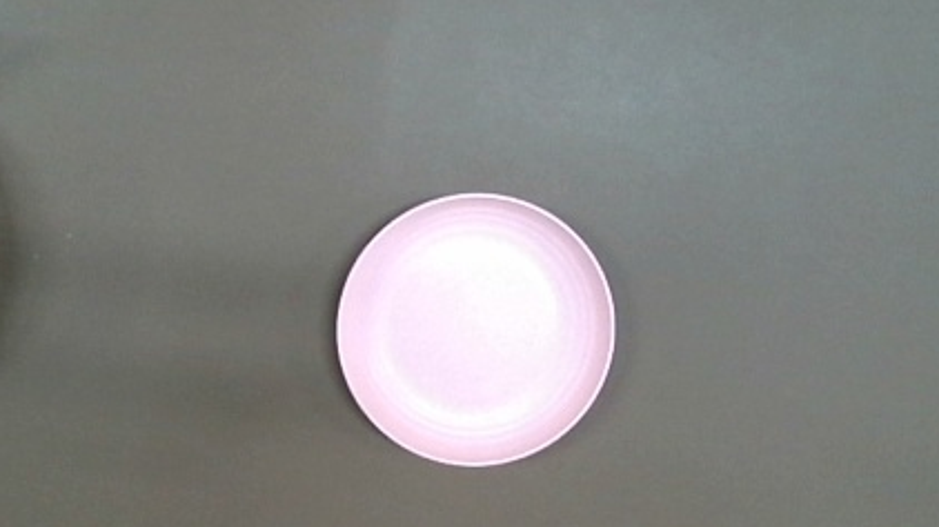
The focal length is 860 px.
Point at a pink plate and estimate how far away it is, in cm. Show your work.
Position in the image: (475, 303)
Opposite edges: (337, 330), (613, 330)
Size in the image = 613 - 337 = 276 px
Real size ~ 19.8 cm
Depth = focal length * real size / size in the image = 860 * 19.8 / 276 = 61.7 cm
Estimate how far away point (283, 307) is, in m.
0.63
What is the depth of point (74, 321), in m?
0.63
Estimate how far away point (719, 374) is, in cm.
64.2
